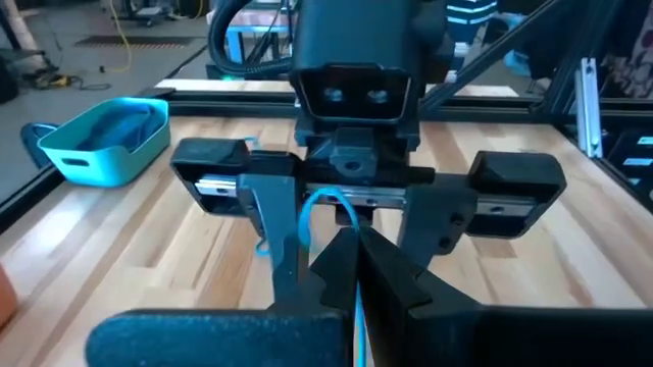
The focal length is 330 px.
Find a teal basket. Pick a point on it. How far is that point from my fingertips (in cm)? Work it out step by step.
Where the fingertips would meet: at (359, 244), depth ≈ 11.0 cm
Teal basket: at (107, 167), depth ≈ 39.0 cm
Forward = object depth − fingertip depth = 39.0 − 11.0 = 28.0 cm
Right of the fingertips ≈ -27.3 cm
Down from the fingertips ≈ -4.1 cm
Total distance = √(forward² + right² + down²) = √(28.0² + (-27.3)² + (-4.1)²) = 39.3 cm
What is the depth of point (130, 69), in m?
3.373
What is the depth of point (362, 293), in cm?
9.1
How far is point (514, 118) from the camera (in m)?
0.561
